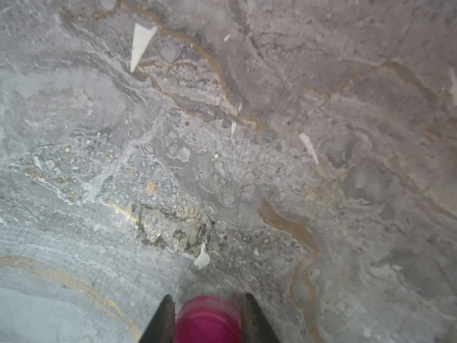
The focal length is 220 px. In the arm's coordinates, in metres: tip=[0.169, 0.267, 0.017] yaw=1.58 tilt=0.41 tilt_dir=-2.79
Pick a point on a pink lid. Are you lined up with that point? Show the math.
Pink lid: pixel (208, 335)
Where the gripper would land: (211, 307)
Gap right in the picture ≈ 0.000 m
Gap up in the picture ≈ -0.006 m
Picture right, in the arm's axes = (cos(yaw), sin(yaw)) = (cos(1.58), sin(1.58)) = (-0.009, 1.000)
Picture up, in the arm's axes = (-sin(yaw), cos(yaw)) = (-1.000, -0.009)
Move = gap right × picture right + gap up × picture up = 0.000 × (-0.009, 1.000) + (-0.006) × (-1.000, -0.009) = (0.006, 0.000) m
Goal = tip + move = (0.169, 0.267) + (0.006, 0.000) = (0.175, 0.267) m
Distance to move = √(0.006² + 0.000²) = 0.006 m
Lined up (within 0.02 m)? 0.006 < 0.02, so yes
